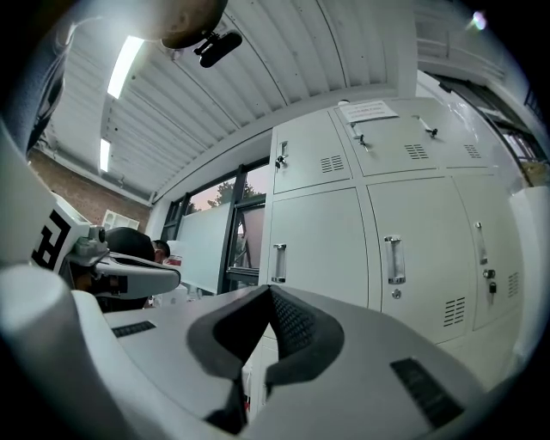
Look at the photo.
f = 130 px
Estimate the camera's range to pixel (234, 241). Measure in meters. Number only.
1.469
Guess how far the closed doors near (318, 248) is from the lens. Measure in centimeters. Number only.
31.7
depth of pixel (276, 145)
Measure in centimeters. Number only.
53.8
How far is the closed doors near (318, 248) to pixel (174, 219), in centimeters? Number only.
338.2
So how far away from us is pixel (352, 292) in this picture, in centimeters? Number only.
24.4
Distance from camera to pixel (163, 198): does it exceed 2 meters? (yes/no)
yes
